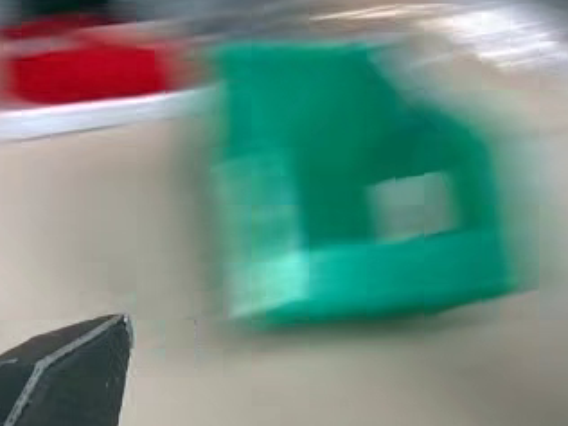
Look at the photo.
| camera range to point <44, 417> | 2.7 inches. |
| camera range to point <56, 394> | 2.9 inches. |
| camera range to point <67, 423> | 2.9 inches. |
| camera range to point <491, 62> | 23.0 inches. |
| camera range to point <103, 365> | 3.5 inches. |
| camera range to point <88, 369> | 3.3 inches. |
